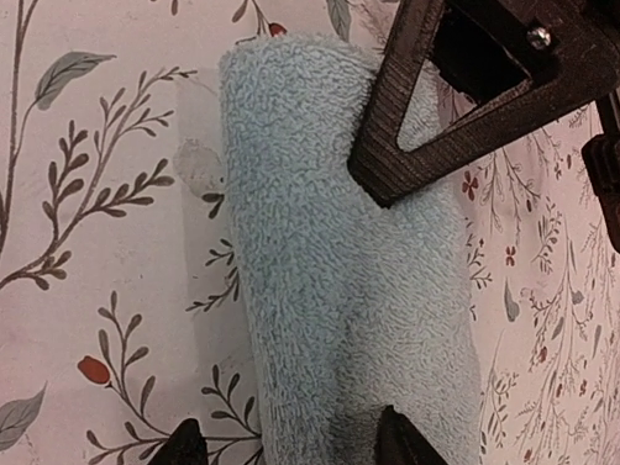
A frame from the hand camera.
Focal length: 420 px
Query: Does the point at <427, 49> or the point at <209, 37> sit farther from the camera?
Result: The point at <209, 37>
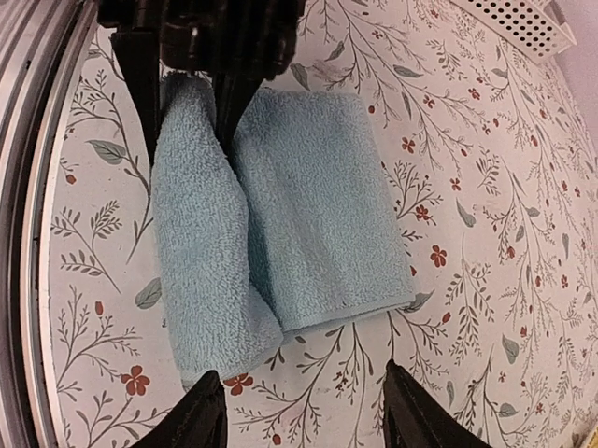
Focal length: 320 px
Query: Does the point at <73, 134> or the point at <329, 42> sit farther from the camera?
Result: The point at <329, 42>
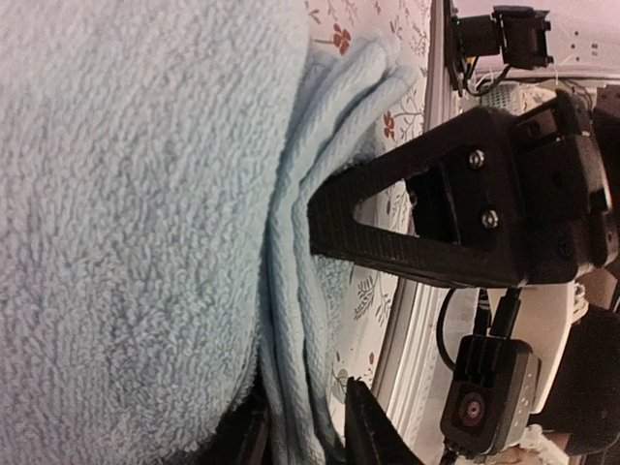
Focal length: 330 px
Query: Does the point at <385, 15> or the point at <529, 56> sit farther from the camera?
Result: The point at <529, 56>
